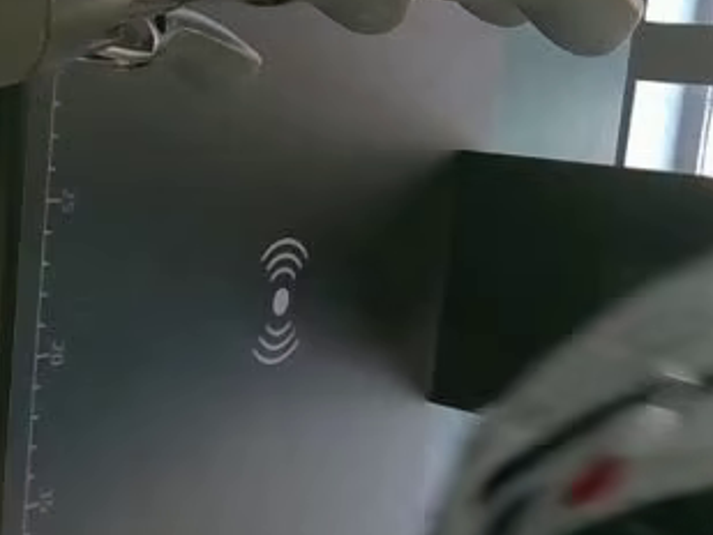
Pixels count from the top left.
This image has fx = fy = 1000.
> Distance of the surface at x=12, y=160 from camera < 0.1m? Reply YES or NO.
NO.
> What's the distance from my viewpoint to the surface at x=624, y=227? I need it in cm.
Its depth is about 49cm.
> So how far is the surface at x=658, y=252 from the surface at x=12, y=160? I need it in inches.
That's roughly 13in.
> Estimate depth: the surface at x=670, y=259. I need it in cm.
Looks like 48cm.
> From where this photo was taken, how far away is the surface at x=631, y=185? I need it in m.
I'd say 0.49m.
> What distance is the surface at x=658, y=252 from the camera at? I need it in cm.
Approximately 48cm.
